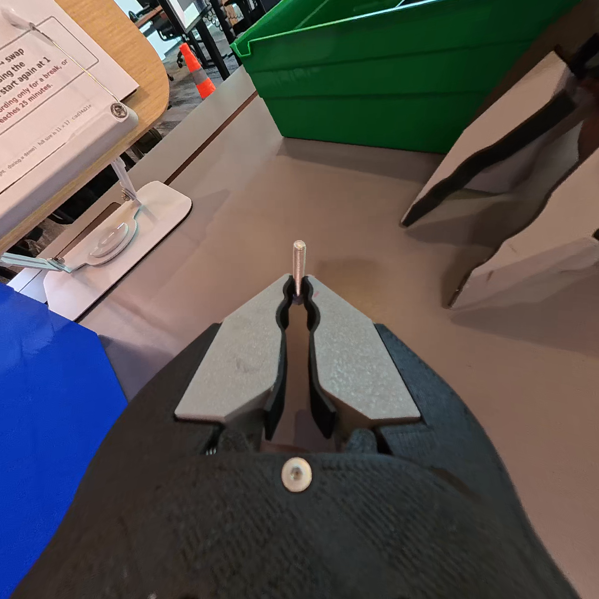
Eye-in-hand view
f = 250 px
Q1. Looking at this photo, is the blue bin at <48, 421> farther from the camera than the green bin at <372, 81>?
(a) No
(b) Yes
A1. a

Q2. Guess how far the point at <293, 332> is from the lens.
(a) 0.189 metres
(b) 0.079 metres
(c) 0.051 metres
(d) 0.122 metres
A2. a

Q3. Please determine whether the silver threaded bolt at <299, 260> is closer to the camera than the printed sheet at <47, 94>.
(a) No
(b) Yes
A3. b

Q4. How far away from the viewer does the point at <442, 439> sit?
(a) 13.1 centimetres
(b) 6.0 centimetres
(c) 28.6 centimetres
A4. b

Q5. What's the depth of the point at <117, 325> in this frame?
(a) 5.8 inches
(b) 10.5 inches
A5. b

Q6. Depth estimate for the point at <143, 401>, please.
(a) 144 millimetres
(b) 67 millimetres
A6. b

